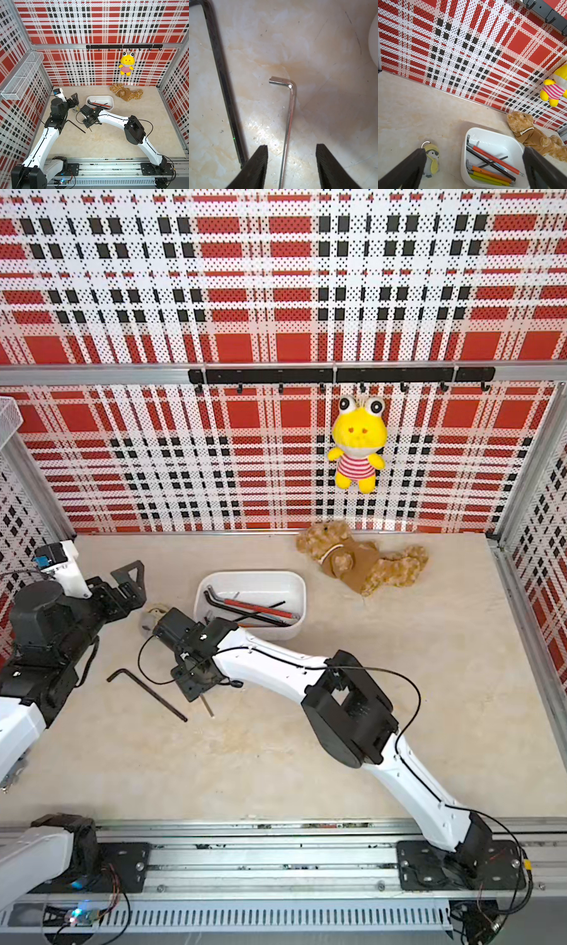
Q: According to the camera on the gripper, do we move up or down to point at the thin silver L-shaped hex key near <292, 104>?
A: up
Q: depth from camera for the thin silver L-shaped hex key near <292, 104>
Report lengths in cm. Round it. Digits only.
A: 13
